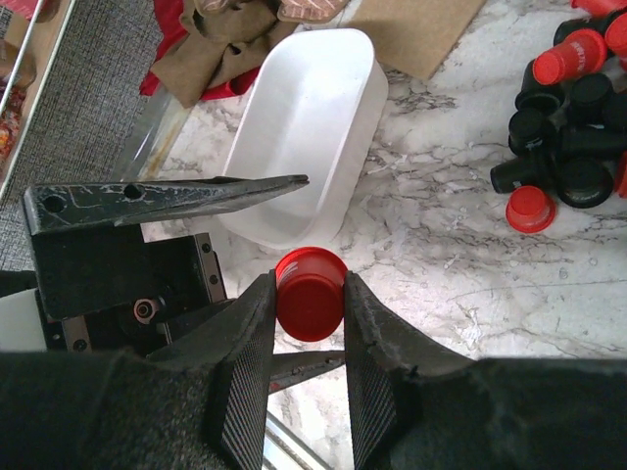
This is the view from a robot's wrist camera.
Q1. Point to the white storage basket, then give the depth in millimetres.
A1. [309, 127], 500 mm

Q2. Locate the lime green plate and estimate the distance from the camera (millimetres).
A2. I can't answer that: there isn't a lime green plate in the photo.

Q3. Judging from the image, how far is the spot at [24, 71] from the spot at [390, 451]? No need to be exact. Tell me briefly.
A3. 766 mm

